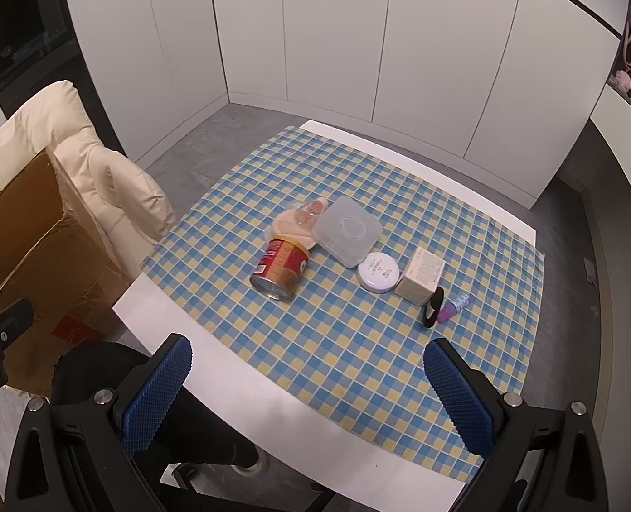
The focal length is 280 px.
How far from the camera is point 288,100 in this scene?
4.335ft

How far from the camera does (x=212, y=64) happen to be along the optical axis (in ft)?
3.92

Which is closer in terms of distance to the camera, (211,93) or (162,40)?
(162,40)

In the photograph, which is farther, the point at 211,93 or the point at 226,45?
the point at 211,93

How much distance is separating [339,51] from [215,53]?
71.5 centimetres

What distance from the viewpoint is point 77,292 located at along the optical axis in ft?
0.89

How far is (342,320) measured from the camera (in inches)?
13.56

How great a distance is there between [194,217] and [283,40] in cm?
113.1

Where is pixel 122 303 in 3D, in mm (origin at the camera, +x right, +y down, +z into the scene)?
(-289, 71, 342)

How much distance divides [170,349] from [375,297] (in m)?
0.30

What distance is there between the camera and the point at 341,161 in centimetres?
50.0

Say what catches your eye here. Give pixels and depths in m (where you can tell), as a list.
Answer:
- clear square container [347, 231]
- beige pouch [291, 225]: 0.371 m
- checked cloth [373, 334]: 0.335 m
- empty brown cardboard box [33, 262]
- small beige carton [419, 277]: 0.319 m
- round white tin [378, 272]: 0.362 m

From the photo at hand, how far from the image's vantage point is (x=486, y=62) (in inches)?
28.11

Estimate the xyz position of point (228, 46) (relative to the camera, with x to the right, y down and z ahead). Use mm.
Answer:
(-458, -1137, 1146)

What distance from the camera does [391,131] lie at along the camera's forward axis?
1207mm

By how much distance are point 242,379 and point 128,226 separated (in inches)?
15.70

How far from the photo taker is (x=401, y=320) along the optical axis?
0.34 meters

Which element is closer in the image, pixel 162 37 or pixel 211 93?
pixel 162 37
